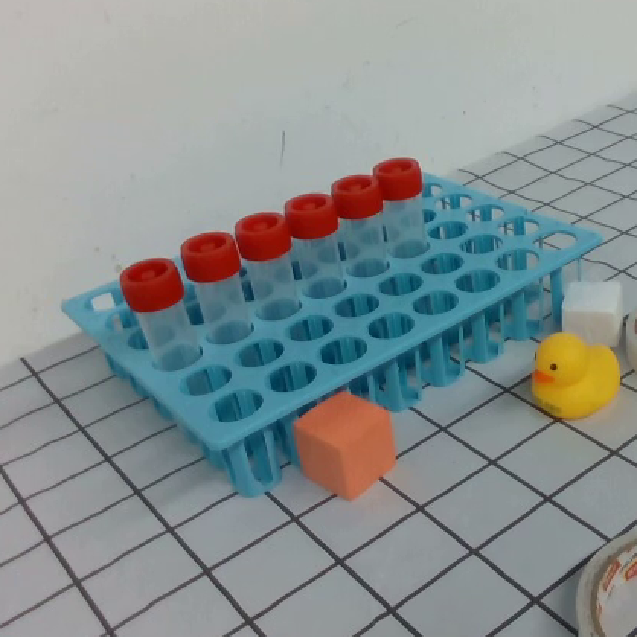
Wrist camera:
How long is the test tube at <151, 281> please?
(A) 3.3 centimeters
(B) 5.8 centimeters
B
What gripper opening do I need for the orange block?
(A) 5.2 centimeters
(B) 2.5 centimeters
A
Is the breadth of the test tube at <151, 281> smaller than 4 centimeters?
(A) Yes
(B) No
A
